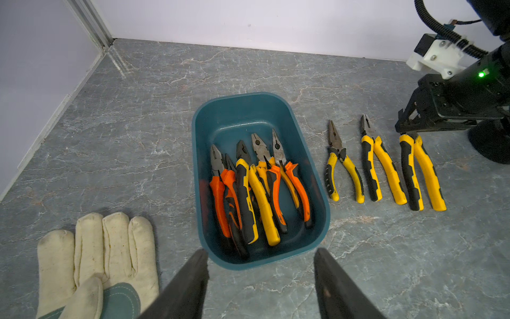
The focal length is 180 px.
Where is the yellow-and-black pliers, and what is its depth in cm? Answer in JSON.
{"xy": [411, 143], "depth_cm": 31.3}
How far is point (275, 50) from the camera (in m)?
0.486
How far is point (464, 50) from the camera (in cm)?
21.3
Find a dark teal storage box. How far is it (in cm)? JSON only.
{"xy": [229, 117], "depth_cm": 33.9}
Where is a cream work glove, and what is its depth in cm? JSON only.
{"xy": [107, 260], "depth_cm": 23.7}
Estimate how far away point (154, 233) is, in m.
0.265
